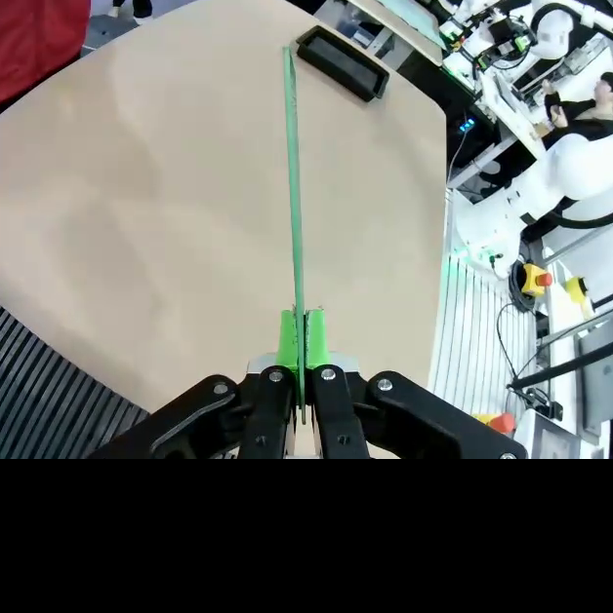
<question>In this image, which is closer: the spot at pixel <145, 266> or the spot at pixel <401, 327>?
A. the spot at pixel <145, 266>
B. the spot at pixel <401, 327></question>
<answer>A</answer>
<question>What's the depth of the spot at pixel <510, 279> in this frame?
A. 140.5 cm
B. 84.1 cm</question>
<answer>B</answer>
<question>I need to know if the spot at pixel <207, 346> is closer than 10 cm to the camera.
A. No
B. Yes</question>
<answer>A</answer>
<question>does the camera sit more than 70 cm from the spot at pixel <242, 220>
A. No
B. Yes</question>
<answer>A</answer>
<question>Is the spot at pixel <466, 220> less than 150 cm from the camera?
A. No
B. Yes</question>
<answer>B</answer>
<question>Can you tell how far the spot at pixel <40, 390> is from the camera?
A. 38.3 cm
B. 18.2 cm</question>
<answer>B</answer>
